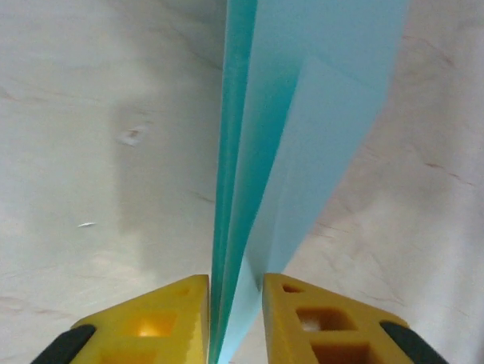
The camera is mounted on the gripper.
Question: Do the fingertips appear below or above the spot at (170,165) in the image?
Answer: below

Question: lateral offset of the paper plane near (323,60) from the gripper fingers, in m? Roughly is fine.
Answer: right: 0.04

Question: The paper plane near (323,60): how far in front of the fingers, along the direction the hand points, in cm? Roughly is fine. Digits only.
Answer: 7

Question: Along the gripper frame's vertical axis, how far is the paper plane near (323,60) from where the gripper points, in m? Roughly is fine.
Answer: up: 0.06

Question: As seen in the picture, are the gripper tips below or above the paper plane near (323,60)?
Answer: below

